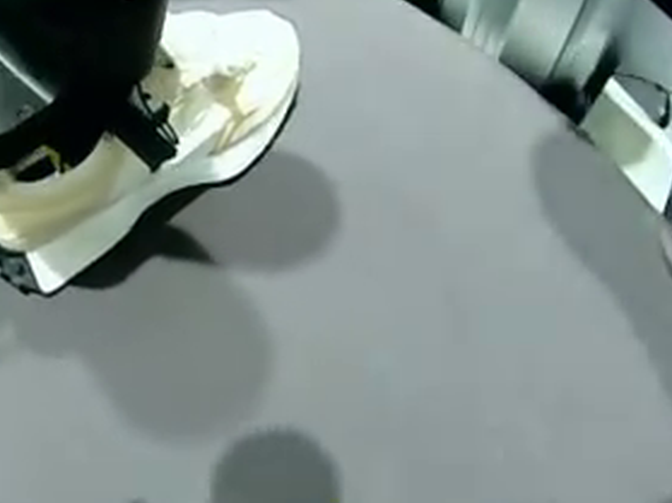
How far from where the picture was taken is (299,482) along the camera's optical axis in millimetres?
274

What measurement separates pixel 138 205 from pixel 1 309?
0.12 m

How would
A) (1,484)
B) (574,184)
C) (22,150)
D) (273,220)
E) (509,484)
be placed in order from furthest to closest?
(574,184), (273,220), (509,484), (1,484), (22,150)

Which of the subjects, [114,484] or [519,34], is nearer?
[114,484]

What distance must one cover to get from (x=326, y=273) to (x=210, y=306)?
0.08m

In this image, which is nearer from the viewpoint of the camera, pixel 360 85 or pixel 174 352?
pixel 174 352

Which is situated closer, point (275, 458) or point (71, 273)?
point (275, 458)

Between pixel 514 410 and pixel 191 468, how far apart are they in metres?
0.22

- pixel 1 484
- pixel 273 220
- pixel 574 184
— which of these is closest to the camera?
pixel 1 484

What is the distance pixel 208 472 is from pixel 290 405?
6.3 centimetres

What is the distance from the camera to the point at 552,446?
31.7 cm

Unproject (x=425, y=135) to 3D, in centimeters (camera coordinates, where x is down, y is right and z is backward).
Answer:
(-9.7, 8.0, -42.4)

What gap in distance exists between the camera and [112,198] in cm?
29.6

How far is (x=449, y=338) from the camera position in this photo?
33.8cm

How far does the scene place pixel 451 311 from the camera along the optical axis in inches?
13.70

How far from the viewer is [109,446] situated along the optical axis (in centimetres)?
26.0

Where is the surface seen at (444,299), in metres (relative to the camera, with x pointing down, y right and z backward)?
(0.030, 0.077, -0.351)

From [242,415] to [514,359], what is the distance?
19.3 centimetres

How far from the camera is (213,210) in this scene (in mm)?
352

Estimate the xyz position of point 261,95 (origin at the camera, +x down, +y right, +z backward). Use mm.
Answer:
(-112, -47, -353)

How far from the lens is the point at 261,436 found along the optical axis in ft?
0.93

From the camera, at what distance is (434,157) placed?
413 mm
